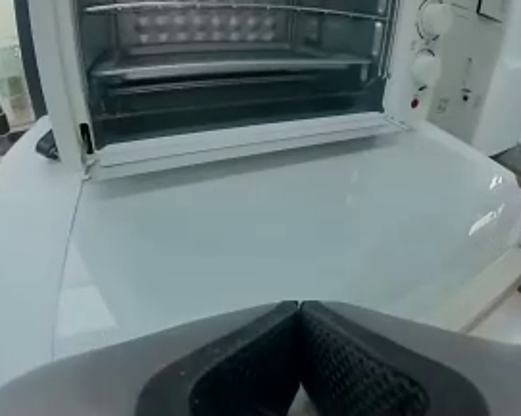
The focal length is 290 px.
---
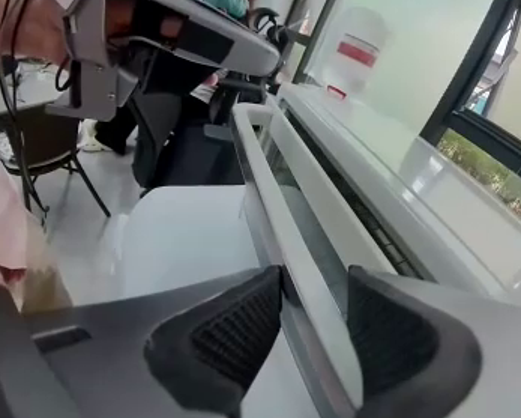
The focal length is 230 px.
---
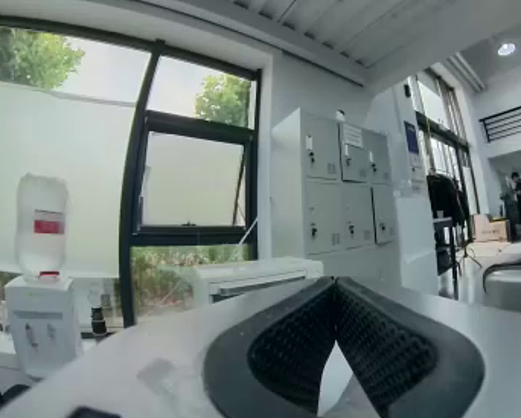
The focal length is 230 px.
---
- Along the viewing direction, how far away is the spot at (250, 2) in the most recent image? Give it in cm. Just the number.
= 148.4
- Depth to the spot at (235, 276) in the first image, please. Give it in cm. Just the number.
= 19.0
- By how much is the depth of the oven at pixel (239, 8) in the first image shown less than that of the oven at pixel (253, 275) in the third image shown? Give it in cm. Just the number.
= 34.4
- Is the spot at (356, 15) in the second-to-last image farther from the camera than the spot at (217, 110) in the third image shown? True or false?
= False.
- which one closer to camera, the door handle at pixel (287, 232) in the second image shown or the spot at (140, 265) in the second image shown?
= door handle at pixel (287, 232) in the second image shown
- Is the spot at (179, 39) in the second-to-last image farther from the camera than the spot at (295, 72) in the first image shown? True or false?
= False.
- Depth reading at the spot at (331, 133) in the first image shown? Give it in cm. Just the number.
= 30.6
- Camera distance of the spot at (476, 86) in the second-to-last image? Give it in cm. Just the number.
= 67.3
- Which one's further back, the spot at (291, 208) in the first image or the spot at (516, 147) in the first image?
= spot at (516, 147) in the first image
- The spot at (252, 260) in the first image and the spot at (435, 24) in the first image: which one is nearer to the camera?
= spot at (252, 260) in the first image
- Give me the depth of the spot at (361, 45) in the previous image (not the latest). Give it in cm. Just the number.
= 77.6
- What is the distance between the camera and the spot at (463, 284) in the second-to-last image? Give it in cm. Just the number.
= 9.7
